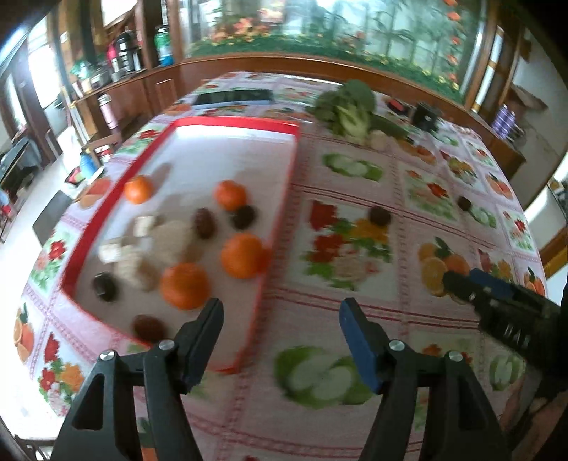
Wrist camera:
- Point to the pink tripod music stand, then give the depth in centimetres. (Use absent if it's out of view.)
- absent
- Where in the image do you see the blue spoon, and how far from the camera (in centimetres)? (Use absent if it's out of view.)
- absent
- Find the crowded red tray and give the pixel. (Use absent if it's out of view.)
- <280, 212>
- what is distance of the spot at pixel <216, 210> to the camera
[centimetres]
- 21.3 cm
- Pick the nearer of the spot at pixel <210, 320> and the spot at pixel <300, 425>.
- The spot at pixel <210, 320>
